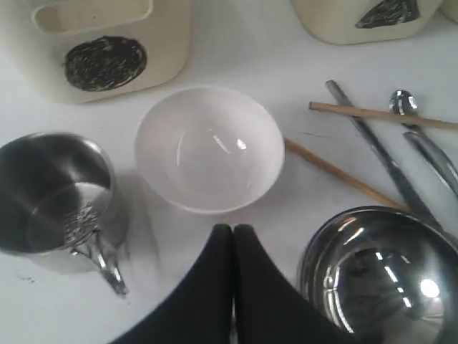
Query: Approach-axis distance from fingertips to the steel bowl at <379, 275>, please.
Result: 9.7cm
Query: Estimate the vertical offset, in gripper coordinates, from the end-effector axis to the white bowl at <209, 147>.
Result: Down by 3.6cm
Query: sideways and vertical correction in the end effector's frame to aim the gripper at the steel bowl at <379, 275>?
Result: Right by 10.1cm / down by 8.9cm
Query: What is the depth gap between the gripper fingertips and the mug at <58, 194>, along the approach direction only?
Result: 15.6cm
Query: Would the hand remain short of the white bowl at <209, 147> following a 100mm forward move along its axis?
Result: Yes
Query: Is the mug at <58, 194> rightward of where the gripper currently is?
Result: No
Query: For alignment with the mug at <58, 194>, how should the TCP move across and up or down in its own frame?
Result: Left by 13.8cm / down by 5.7cm
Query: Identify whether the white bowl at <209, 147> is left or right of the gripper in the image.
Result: Left
